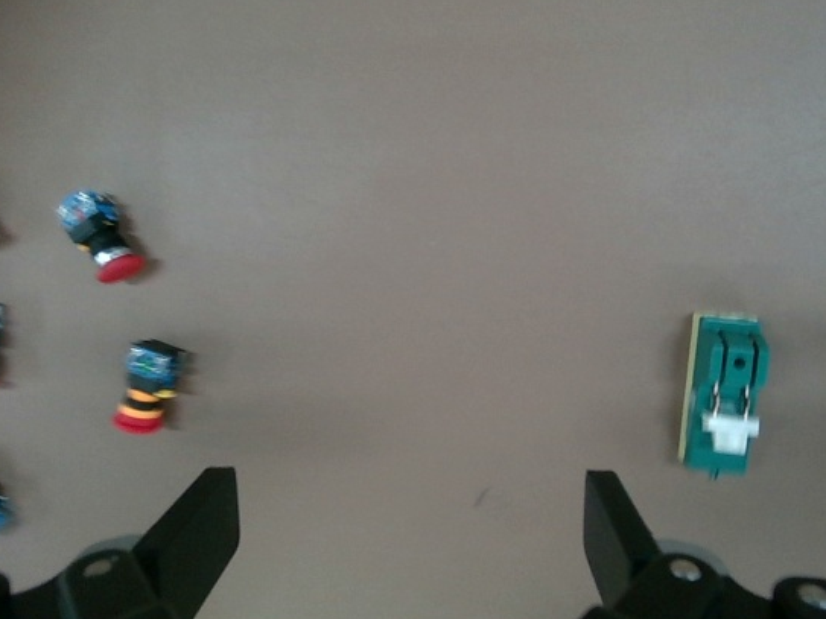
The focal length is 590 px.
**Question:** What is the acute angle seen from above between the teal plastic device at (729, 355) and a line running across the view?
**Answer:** Approximately 86°

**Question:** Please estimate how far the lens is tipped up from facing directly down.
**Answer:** Approximately 11°

